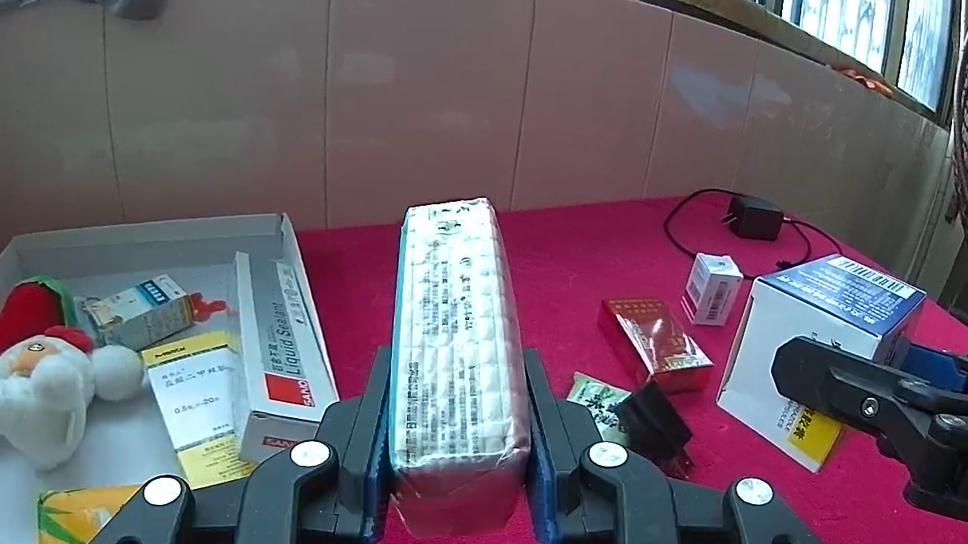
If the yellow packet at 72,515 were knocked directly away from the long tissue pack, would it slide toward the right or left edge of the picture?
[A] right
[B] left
B
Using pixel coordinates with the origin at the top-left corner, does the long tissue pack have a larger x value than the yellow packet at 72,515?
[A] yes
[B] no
A
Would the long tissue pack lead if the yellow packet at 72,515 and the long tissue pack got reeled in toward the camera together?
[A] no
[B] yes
B
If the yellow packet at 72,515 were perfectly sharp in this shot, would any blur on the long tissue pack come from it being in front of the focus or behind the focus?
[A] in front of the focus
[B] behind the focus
A
